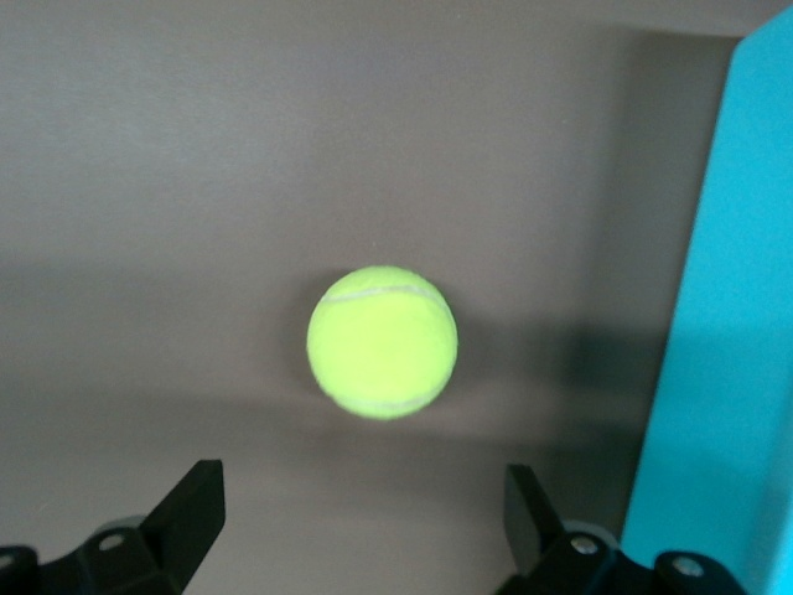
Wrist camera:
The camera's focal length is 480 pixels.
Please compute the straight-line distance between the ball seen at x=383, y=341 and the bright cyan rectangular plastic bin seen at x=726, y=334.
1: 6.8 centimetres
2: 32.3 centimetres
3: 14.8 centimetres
3
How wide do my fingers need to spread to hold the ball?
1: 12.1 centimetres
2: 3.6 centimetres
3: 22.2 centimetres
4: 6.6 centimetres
4
